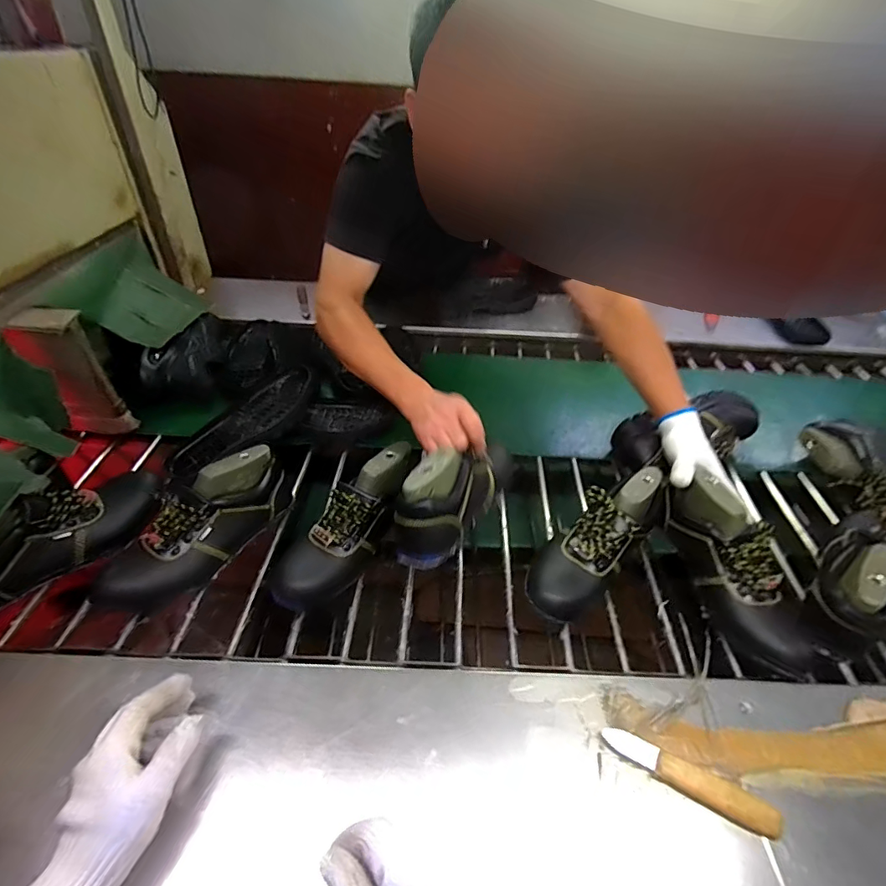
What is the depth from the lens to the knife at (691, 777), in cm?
46.3
